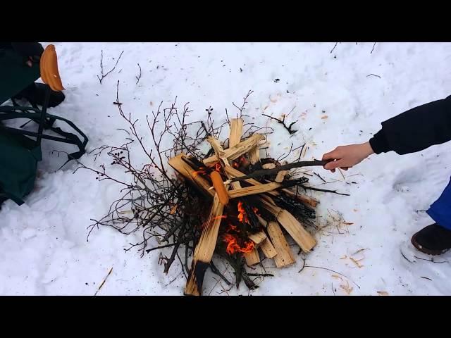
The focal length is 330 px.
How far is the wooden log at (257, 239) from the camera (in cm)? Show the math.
Edge pixels: (252, 241), (263, 231)
Physical span ≈ 11.8 cm
Apparent span = √((263 − 252)² + (241 − 231)²) = 15 px
Depth = focal length × physical span / apparent span = 330 × 11.8 / 15 = 259.6 cm
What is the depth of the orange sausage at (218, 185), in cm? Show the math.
Edge pixels: (212, 170), (226, 204)
Physical span ≈ 25.1 cm
Apparent span = √((226 − 212)² + (204 − 170)²) = 37 px
Depth = focal length × physical span / apparent span = 330 × 25.1 / 37 = 223.9 cm
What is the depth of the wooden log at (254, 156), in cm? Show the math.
Edge pixels: (254, 147), (254, 164)
Physical span ≈ 14.8 cm
Apparent span = 164 − 147 = 17 px
Depth = focal length × physical span / apparent span = 330 × 14.8 / 17 = 287.3 cm
